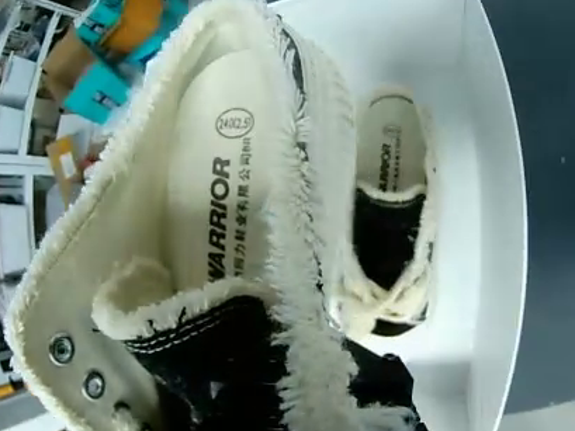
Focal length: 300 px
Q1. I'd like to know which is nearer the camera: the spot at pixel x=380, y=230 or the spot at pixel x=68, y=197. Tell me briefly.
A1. Going with the spot at pixel x=380, y=230.

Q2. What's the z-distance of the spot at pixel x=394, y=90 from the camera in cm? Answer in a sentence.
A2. Its depth is about 24.9cm.

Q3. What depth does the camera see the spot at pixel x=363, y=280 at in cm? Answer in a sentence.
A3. I'd estimate 22.5cm.

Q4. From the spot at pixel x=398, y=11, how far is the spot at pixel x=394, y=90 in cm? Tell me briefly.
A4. approx 8.1cm

